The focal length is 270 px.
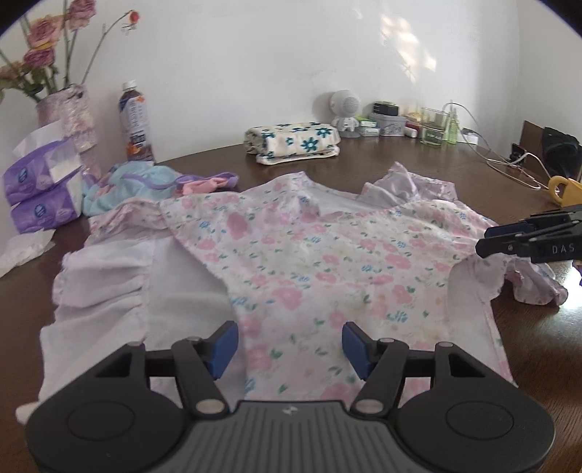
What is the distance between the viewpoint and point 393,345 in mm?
94

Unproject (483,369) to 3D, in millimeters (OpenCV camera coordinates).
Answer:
(64, 35, 68)

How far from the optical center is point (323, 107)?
667mm

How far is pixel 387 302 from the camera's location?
0.190m

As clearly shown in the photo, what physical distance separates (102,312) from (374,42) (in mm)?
904

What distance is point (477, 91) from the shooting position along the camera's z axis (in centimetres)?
80.6

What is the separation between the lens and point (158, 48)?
1.347ft

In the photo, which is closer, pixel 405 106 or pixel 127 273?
pixel 127 273

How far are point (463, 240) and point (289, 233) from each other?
0.197 m

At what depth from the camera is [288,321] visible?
179 mm

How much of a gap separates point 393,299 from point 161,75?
0.644 meters

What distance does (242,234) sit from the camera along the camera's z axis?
0.279 m

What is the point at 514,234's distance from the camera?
7.04 inches

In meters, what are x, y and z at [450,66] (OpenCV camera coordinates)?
(0.615, -0.764, 0.699)

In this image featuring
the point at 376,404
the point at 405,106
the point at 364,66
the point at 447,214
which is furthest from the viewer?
the point at 405,106

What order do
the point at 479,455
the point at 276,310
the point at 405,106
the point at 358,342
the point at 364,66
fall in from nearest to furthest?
the point at 479,455 → the point at 358,342 → the point at 276,310 → the point at 364,66 → the point at 405,106

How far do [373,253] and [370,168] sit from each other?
27.2cm

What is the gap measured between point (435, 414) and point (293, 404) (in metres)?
0.036

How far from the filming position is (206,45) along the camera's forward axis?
453 mm

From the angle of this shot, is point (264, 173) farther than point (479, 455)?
Yes

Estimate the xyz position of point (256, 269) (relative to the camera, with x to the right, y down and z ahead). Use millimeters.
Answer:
(-30, 5, 236)

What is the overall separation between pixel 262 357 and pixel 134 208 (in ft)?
0.771

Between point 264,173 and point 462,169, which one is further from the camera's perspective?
point 462,169
